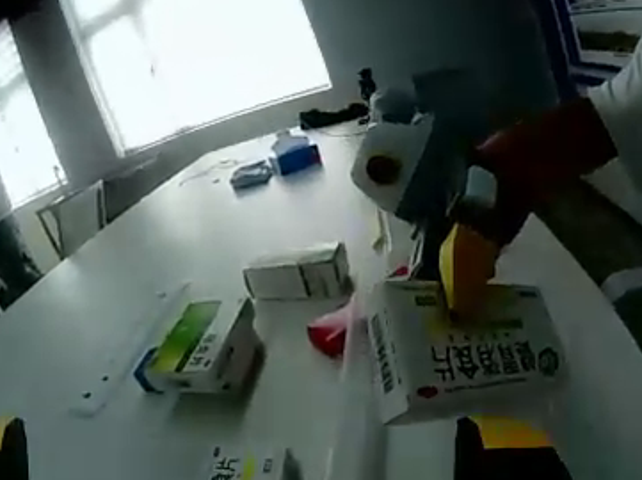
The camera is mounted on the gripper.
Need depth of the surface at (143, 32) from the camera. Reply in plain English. 2.30 m.
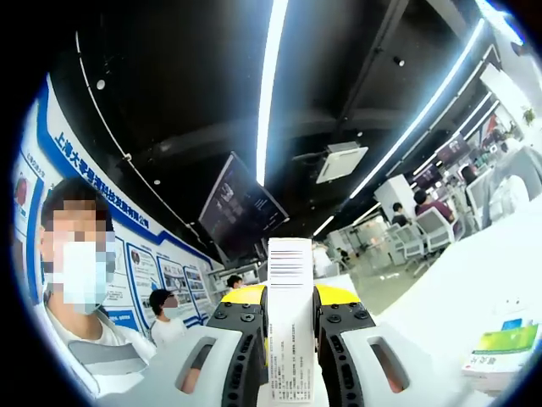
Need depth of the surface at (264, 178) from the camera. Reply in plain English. 3.26 m.
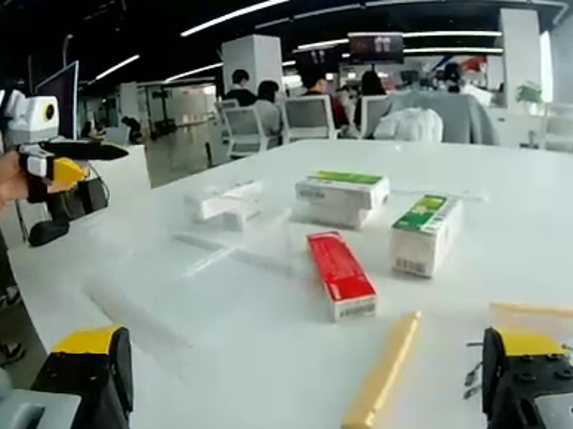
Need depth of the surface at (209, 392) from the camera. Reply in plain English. 0.20 m.
